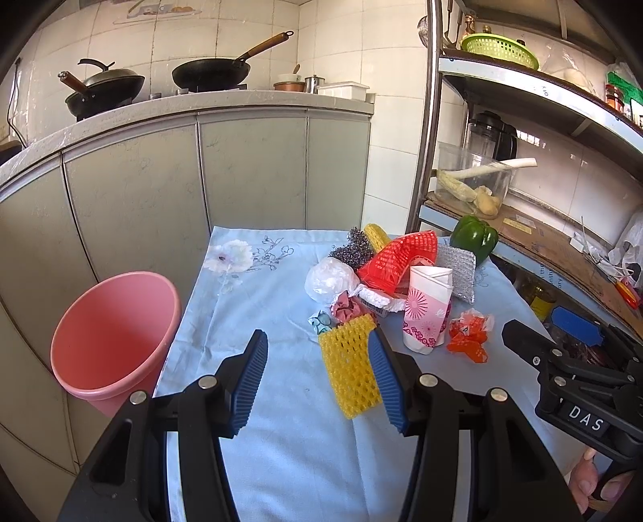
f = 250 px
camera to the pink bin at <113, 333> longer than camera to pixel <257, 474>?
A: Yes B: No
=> A
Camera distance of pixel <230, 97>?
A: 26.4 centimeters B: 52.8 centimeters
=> B
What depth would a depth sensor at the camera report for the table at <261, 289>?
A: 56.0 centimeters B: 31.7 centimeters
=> B
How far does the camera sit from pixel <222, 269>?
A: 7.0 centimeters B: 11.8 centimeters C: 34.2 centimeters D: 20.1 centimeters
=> C
